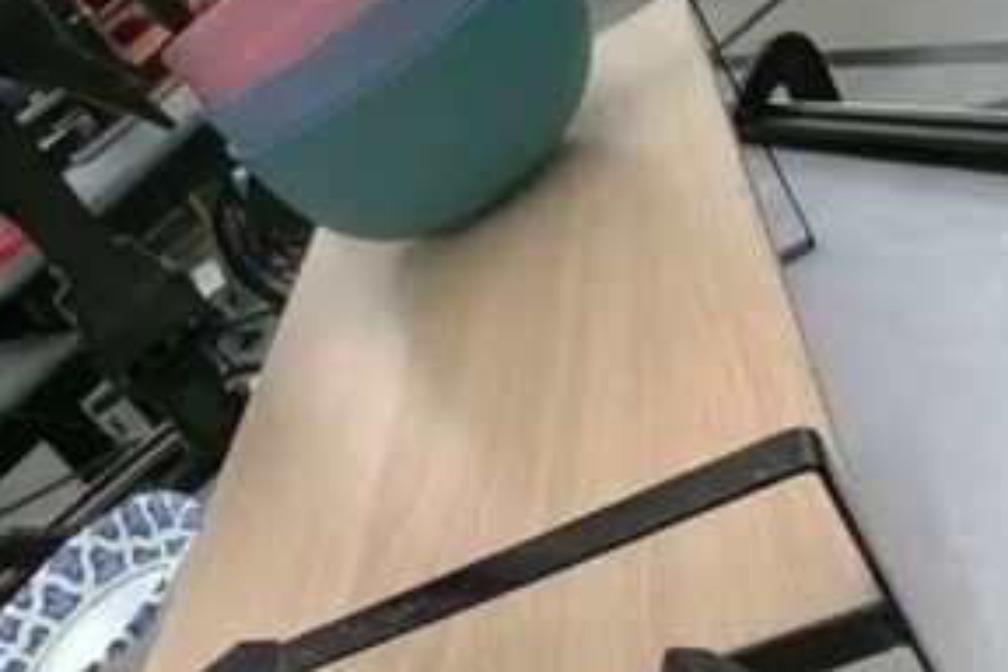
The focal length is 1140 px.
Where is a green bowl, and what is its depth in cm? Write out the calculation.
Location: (442, 75)
Edge pixels: (310, 219), (587, 16)
Size in pixels = sqrt((587 - 310)^2 + (219 - 16)^2) = 343 px
Real size ≈ 14.0 cm
Depth = focal length * real size / size in pixels = 1140 * 14.0 / 343 = 46.5 cm
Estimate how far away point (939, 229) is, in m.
0.578
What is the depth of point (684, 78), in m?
0.455
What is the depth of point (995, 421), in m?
0.452
